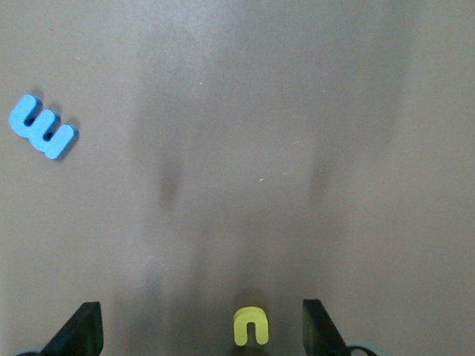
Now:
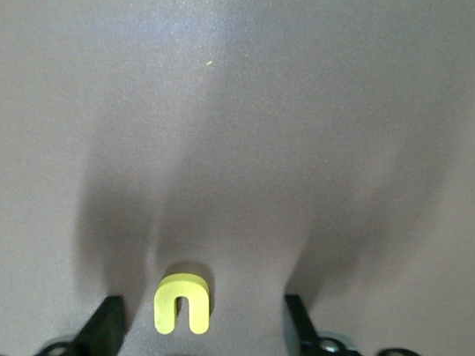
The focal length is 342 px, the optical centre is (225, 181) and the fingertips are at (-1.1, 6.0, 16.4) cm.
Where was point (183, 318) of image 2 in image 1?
[252, 335]
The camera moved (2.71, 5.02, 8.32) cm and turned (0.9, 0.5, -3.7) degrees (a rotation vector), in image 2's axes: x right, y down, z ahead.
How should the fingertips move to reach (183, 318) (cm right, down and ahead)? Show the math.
In image 1: (252, 335)
Lens distortion: small
Corrected for the turn = (252, 335) rotated by (-0.9, -0.5, 3.7) degrees = (239, 343)
Shift in x = 239 − 183 = 56 px
Pixels from centre = 239 − 225 = 14 px
Depth = (focal length × move right − pixels from centre × move ahead) ÷ shift = (342 × 2.71 − 14 × 8.32) ÷ 56 = (926.82 − 116.48) ÷ 56 = 810.34 ÷ 56 = 14.5 cm
Right of the camera = (x − centre x) × depth ÷ focal length = (183 − 225) × 14.5 ÷ 342 = -1.8 cm
Down from the camera = (y − centre y) × depth ÷ focal length = (318 − 181) × 14.5 ÷ 342 = 5.8 cm
Offset = (right, down, depth) − fingertips = (-1.8, 5.8, 14.5) − (-1.1, 6.0, 16.4) = (-0.7, -0.2, -1.9) cm
Between the fingers? yes
